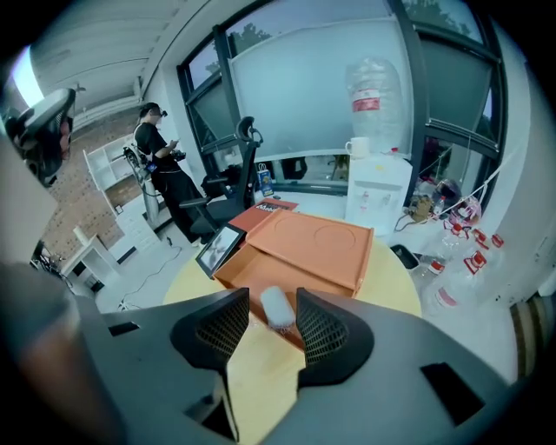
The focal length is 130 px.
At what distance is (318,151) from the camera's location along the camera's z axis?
1.13m

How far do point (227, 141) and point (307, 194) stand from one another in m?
1.21

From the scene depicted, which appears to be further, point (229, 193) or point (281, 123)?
point (229, 193)

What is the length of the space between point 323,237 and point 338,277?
89mm

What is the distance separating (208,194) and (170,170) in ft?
2.42

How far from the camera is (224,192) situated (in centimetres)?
138.0

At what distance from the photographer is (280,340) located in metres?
0.18

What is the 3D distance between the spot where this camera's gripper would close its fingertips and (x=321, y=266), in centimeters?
12.9

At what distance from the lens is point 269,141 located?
127.6 centimetres

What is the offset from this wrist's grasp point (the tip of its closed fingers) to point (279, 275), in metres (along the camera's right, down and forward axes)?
(0.015, 0.061, 0.168)

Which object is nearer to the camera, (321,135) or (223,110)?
(321,135)

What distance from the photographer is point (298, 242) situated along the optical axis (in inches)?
10.12

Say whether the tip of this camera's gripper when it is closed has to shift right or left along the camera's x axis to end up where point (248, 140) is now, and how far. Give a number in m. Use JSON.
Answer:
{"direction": "left", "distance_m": 0.177}

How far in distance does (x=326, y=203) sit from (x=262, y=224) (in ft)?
3.33

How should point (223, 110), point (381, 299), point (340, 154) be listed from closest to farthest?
point (381, 299) → point (340, 154) → point (223, 110)

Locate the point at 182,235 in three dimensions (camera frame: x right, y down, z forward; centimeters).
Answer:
(-156.6, 20.8, 191.8)

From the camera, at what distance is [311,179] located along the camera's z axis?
1.43 meters

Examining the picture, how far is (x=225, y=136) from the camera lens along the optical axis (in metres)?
1.45

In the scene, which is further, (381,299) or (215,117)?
(215,117)

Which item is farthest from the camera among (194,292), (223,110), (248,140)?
(223,110)

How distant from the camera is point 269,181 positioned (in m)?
1.43

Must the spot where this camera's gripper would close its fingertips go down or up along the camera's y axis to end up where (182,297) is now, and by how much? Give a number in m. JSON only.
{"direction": "down", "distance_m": 0.140}

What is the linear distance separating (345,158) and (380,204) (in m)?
0.75

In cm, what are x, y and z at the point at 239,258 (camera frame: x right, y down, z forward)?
(-8.3, 8.0, 28.8)

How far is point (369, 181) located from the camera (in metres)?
0.54

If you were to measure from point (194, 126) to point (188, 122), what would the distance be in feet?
0.35

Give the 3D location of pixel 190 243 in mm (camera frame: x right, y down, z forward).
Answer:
(-1229, 293, 1694)
